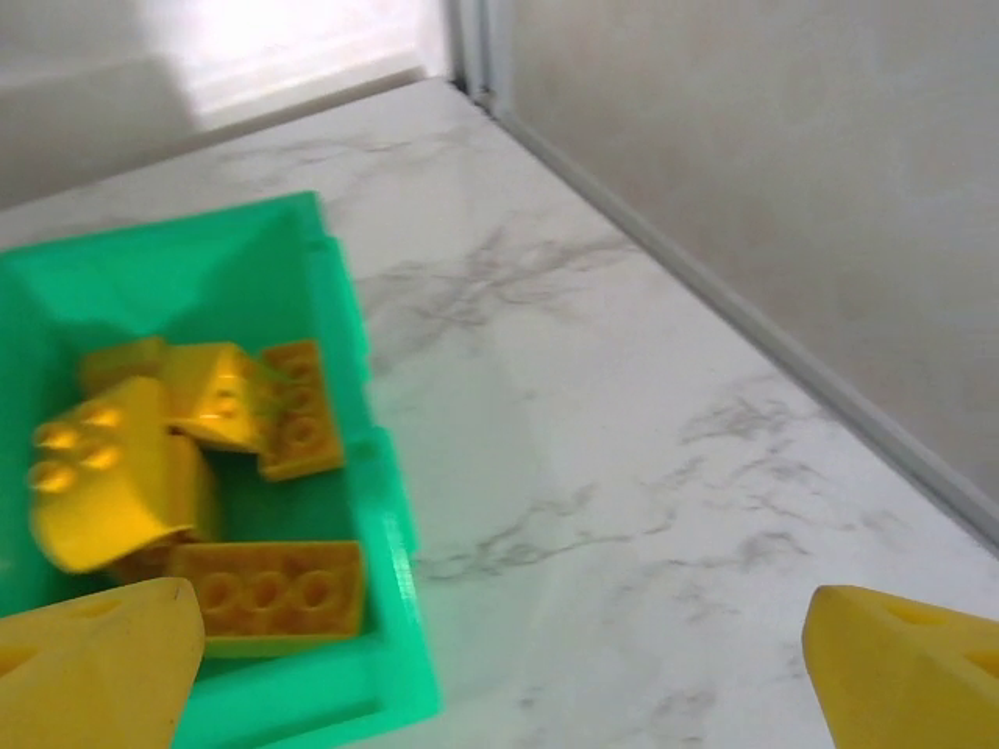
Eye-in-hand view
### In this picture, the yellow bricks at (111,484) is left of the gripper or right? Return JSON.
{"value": "left"}

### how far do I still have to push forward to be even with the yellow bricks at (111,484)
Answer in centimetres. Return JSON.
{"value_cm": 8.4}

